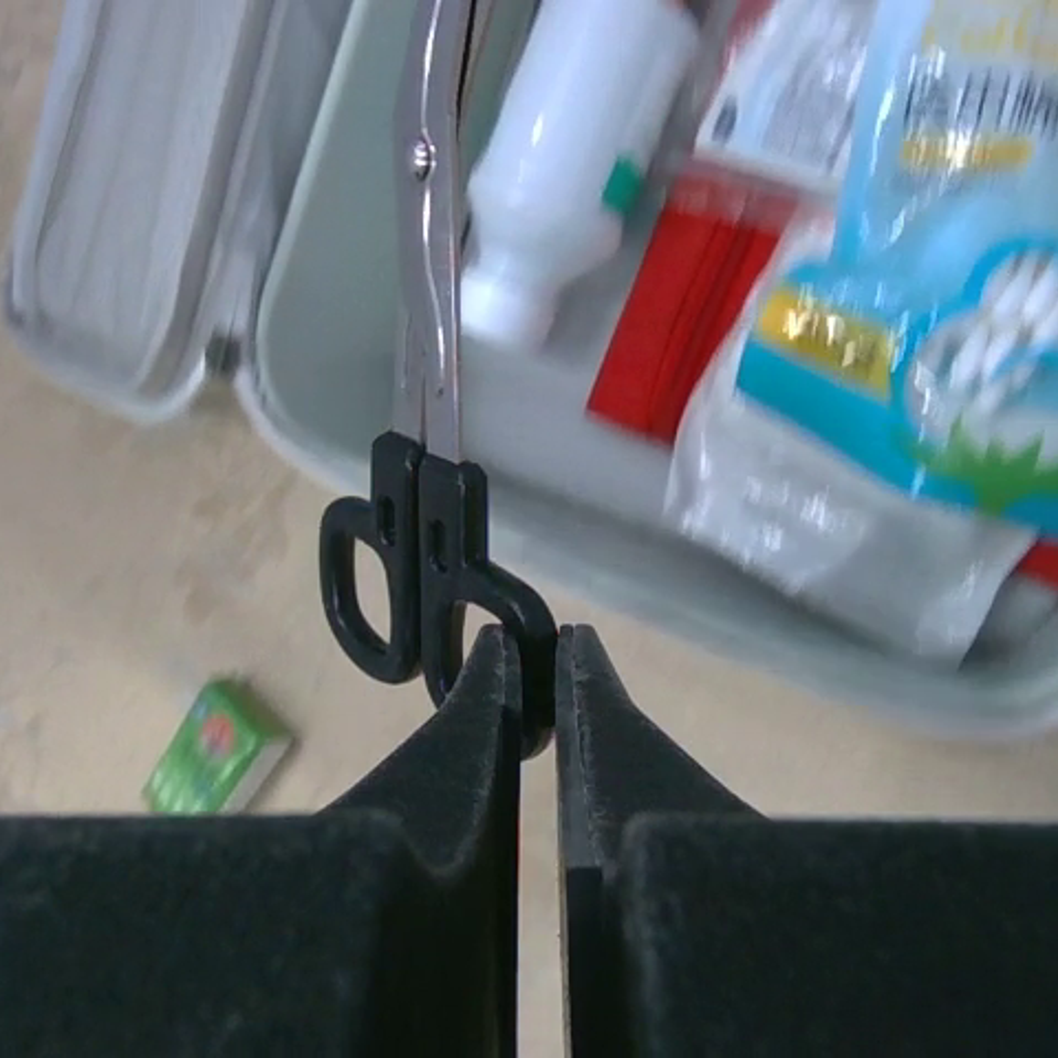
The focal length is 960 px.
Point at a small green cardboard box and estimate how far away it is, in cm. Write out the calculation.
Position in the image: (232, 743)
Endpoints: (177, 732), (256, 791)
Apparent span = √((256 - 177)² + (791 - 732)²) = 99 px
True span ≈ 3.6 cm
Distance from the camera = focal length × true span / apparent span = 960 × 3.6 / 99 = 34.9 cm
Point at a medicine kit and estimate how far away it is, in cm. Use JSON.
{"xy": [206, 254], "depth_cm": 24.2}
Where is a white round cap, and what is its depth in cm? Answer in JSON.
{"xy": [503, 307], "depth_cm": 26.8}
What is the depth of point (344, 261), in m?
0.269
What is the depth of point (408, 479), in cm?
15.2
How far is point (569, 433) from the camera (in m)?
0.297
